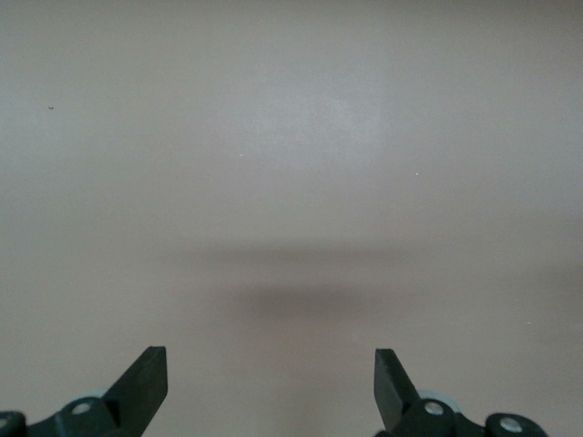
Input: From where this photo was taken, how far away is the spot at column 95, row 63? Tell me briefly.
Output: Depth: 545 mm.
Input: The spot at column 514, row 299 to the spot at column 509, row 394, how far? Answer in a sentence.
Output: That's roughly 165 mm.
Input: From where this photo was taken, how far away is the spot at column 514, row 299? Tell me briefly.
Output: 563 mm, roughly.
